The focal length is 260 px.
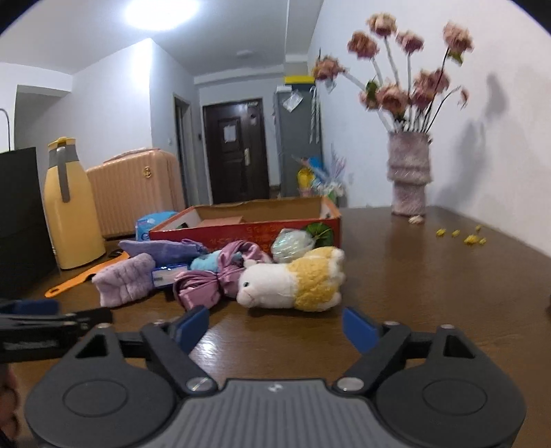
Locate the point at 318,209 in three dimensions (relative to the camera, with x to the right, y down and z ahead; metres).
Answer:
(0.100, -0.097, 0.613)

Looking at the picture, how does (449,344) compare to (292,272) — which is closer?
(449,344)

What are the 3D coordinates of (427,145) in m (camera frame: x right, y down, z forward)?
(0.416, -0.286, 0.577)

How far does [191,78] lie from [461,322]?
5.094m

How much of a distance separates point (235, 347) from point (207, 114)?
521.3cm

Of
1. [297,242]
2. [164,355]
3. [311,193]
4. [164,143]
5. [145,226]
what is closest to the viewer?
[164,355]

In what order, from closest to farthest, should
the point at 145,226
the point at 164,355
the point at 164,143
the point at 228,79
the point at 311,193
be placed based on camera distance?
the point at 164,355 < the point at 145,226 < the point at 311,193 < the point at 164,143 < the point at 228,79

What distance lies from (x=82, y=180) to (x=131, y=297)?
1.244 feet

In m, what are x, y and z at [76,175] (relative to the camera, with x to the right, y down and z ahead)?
(-0.471, -0.174, 0.450)

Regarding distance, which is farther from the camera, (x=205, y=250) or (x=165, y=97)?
(x=165, y=97)

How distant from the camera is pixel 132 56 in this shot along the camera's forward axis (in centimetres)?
213.3

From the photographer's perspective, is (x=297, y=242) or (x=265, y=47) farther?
(x=265, y=47)

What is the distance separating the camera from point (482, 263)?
0.340 m

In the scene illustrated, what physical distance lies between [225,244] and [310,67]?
11.747ft

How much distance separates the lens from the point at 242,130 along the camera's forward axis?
4576mm

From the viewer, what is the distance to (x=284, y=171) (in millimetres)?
3150

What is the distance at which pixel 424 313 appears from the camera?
25.2cm

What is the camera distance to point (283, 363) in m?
0.212

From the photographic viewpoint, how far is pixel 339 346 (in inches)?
8.91

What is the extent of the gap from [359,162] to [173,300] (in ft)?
5.690

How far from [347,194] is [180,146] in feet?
9.420

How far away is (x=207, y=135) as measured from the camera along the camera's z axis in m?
4.597

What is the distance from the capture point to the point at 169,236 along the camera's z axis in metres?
0.415
